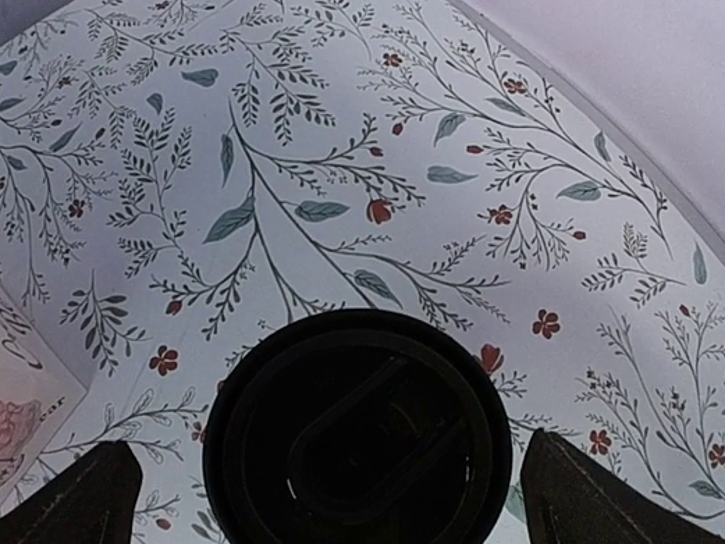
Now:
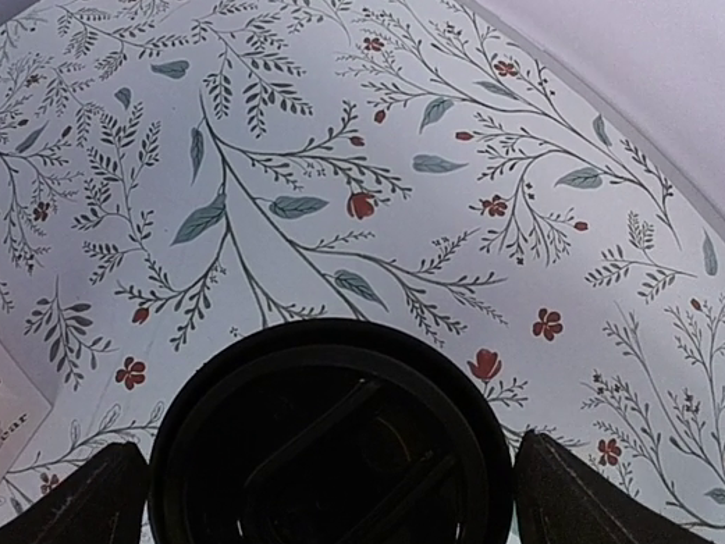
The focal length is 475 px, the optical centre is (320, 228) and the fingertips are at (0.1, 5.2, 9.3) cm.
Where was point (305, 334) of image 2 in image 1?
[343, 321]
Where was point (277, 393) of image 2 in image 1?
[318, 367]
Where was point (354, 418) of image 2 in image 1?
[383, 388]
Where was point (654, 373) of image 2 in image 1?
[643, 372]
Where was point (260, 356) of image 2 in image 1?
[308, 338]
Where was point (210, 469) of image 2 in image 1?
[261, 431]
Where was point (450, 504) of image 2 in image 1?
[459, 461]
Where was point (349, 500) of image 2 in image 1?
[378, 457]
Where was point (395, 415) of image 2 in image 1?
[416, 386]
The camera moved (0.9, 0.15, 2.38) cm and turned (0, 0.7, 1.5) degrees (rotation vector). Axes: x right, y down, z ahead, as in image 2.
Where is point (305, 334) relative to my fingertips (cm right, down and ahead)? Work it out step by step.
Same point in image 1: (343, 321)
Lens distortion: small
Corrected for the turn = (343, 321) rotated by (0, -0.7, -1.5) degrees = (340, 320)
Disparity in x = 340 - 305 = 35 px
Pixels from centre = 340 - 320 = 20 px
Depth = (focal length * move right - pixels from centre * move ahead) / disparity = (475 * 0.9 - 20 * 2.38) / 35 = (427.5 - 47.6) / 35 = 379.9 / 35 = 10.9 cm
Right of the camera = (x - centre x) * depth / focal length = (305 - 320) * 10.9 / 475 = -0.3 cm
Down from the camera = (y - centre y) * depth / focal length = (334 - 228) * 10.9 / 475 = 2.4 cm
Offset = (right, down, depth) - fingertips = (-0.3, 2.4, 10.9) - (0.1, 5.2, 9.3) = (-0.4, -2.8, 1.6) cm
Between the fingers? no
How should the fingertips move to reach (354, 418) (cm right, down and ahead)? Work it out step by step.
Same point in image 1: (383, 388)
Lens distortion: small
Corrected for the turn = (383, 388) rotated by (0, -0.7, -1.5) degrees = (381, 386)
Disparity in y = 386 - 418 = -32 px
Pixels from centre = 386 - 228 = 158 px
Depth = (focal length * move down - pixels from centre * move ahead) / disparity = (475 * 0.15 - 158 * 2.38) / (-32) = (71.25 - 376.04) / (-32) = -304.79 / (-32) = 9.5 cm
Right of the camera ≈ 0.7 cm
Down from the camera ≈ 4.0 cm
Offset = (right, down, depth) - fingertips = (0.7, 4.0, 9.5) - (0.1, 5.2, 9.3) = (0.6, -1.2, 0.2) cm
Between the fingers? maybe
